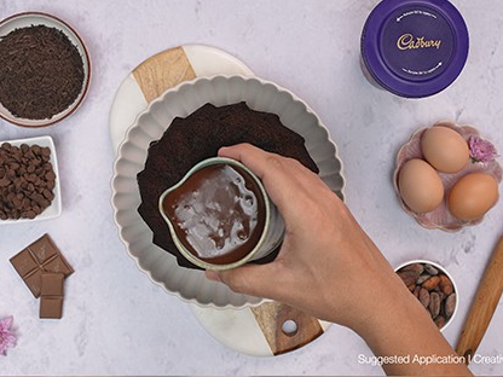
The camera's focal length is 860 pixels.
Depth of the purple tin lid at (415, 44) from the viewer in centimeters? 84.8 cm
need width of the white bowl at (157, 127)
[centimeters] 22.1 cm
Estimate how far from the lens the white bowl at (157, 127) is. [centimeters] 84.4 cm
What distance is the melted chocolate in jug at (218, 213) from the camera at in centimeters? 69.7 cm
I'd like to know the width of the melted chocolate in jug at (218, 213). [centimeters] 7.8 cm
